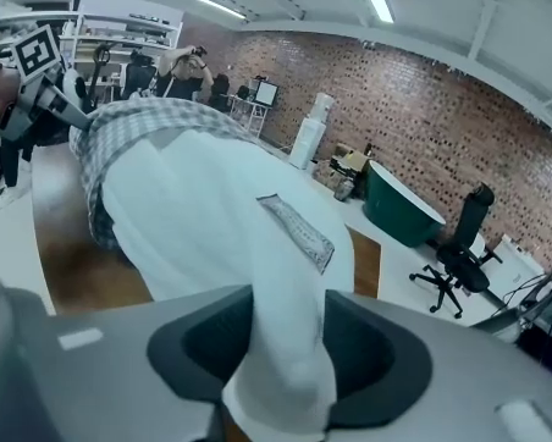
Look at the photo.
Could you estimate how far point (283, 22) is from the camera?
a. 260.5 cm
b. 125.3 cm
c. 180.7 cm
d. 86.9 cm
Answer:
a.
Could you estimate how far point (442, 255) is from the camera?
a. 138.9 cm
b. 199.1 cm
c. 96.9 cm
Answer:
a.
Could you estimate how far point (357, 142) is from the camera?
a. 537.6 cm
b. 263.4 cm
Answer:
b.
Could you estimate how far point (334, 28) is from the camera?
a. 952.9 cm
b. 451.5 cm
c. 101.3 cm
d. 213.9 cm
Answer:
d.
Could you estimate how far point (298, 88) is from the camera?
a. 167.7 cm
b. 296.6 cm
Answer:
b.
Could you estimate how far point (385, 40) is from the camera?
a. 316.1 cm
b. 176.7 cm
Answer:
b.
